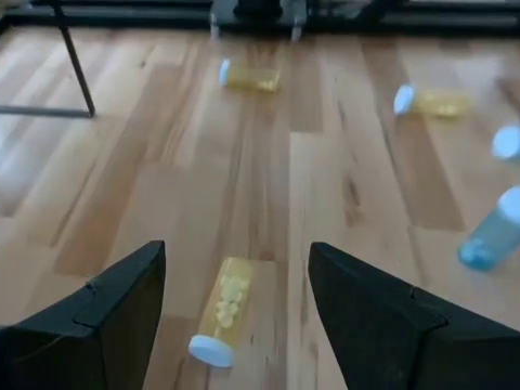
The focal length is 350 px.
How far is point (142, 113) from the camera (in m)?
0.37
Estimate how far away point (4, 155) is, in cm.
33.4
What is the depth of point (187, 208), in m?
0.28
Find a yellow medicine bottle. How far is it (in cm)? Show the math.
Pixel: (237, 76)
Endpoints: (220, 71), (278, 84)
Size in the image = √((278 - 220)² + (84 - 71)²) = 59 px
Actual size ≈ 6.5 cm
Depth = focal length · actual size / size in the image = 350 · 6.5 / 59 = 38.6 cm
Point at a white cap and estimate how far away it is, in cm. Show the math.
Pixel: (208, 350)
Endpoints: (189, 343), (233, 358)
Size in the image = √((233 - 189)² + (358 - 343)²) = 46 px
Actual size ≈ 2.6 cm
Depth = focal length · actual size / size in the image = 350 · 2.6 / 46 = 19.8 cm
